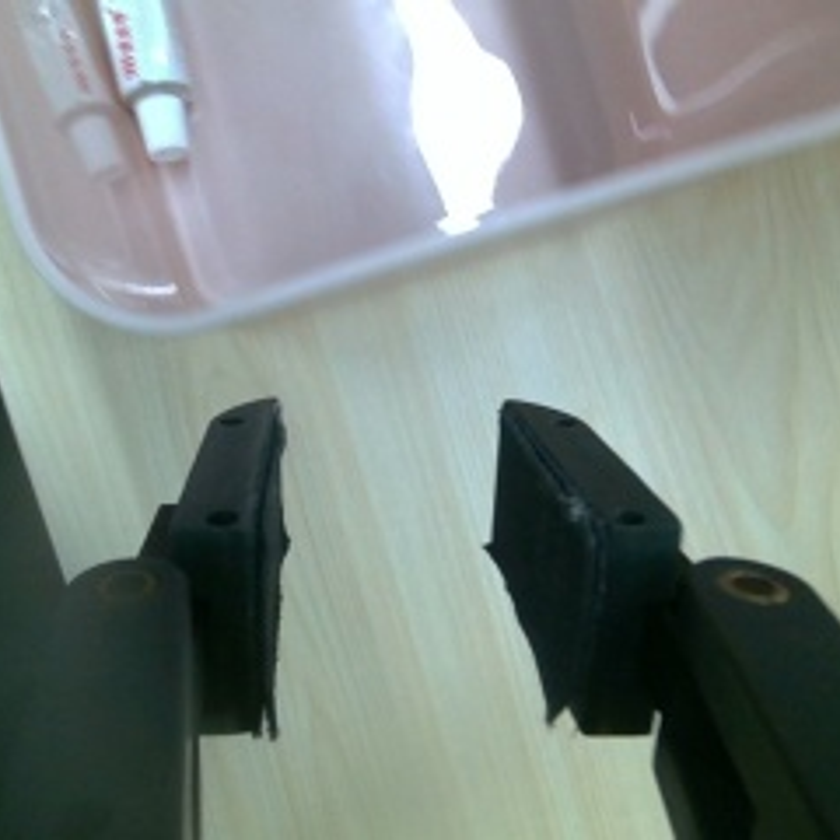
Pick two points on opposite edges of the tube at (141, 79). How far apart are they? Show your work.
Actual size ≈ 2.3 cm
Opposite edges: (117, 86), (185, 69)
Size in pixels = √((185 - 117)² + (86 - 69)²) = 70 px
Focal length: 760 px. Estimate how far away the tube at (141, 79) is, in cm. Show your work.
Distance from the camera = focal length × actual size / size in pixels = 760 × 2.3 / 70 = 25.0 cm
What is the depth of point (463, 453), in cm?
25.5
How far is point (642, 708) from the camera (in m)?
0.076
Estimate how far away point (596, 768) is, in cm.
26.3
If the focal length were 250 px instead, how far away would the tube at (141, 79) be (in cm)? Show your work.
Distance from the camera = focal length × actual size / size in pixels = 250 × 2.3 / 70 = 8.2 cm
